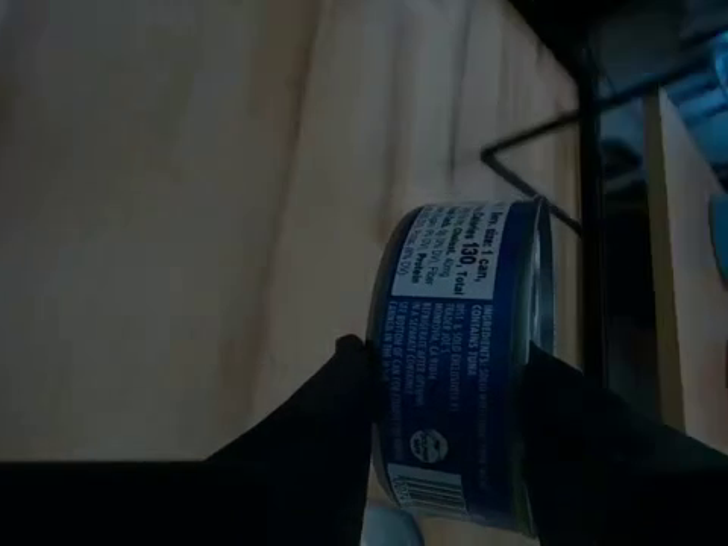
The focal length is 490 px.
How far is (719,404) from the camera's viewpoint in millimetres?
317

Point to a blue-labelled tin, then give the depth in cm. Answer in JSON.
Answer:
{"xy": [467, 352], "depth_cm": 9.2}

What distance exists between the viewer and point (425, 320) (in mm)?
96

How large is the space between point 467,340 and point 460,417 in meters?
0.01

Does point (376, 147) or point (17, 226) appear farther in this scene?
point (376, 147)

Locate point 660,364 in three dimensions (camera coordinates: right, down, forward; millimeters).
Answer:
(173, 54, 276)

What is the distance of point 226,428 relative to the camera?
23.6cm

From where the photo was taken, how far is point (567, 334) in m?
0.49

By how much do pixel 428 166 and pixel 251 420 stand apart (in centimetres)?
23.1

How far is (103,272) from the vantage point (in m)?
0.21

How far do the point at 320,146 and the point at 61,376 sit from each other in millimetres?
186

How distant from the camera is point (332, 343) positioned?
288 millimetres

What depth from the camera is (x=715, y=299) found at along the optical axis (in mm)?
351

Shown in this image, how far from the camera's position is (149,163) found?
23.2cm

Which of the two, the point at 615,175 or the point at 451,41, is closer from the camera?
the point at 451,41

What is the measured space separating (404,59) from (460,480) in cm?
35.2

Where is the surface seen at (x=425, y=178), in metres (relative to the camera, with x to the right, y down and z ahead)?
(0.048, -0.072, 0.375)

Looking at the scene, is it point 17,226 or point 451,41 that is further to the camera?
point 451,41
